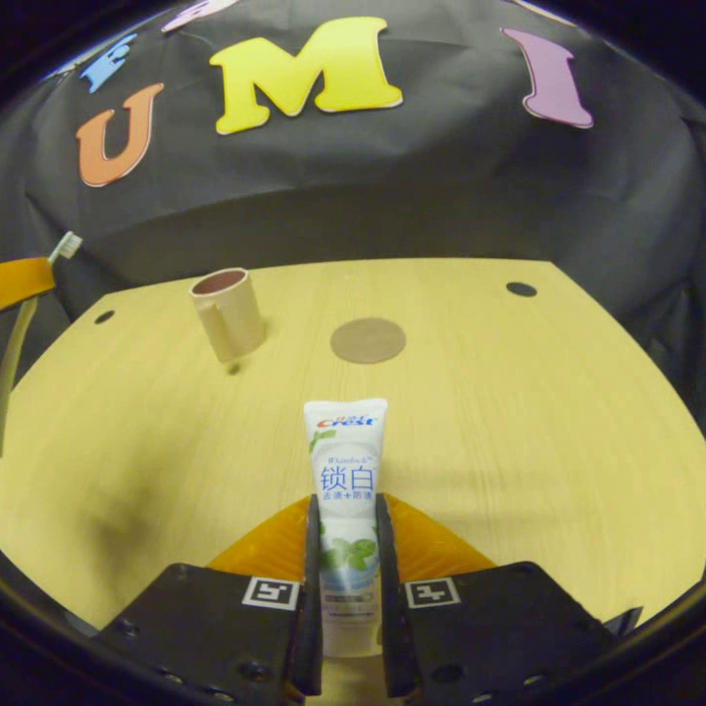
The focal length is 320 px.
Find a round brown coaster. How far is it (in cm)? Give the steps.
Position in the image: (366, 341)
Endpoints: (330, 340), (405, 340)
Apparent size = 405 - 330 = 75 px
Physical size: about 9.6 cm
Distance = focal length * physical size / apparent size = 320 * 9.6 / 75 = 41.0 cm
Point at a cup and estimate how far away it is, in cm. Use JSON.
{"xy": [222, 292], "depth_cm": 34.1}
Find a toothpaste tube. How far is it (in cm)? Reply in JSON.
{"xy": [344, 423], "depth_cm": 16.4}
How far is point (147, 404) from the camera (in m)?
0.355
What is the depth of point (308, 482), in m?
0.262
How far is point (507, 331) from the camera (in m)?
0.396
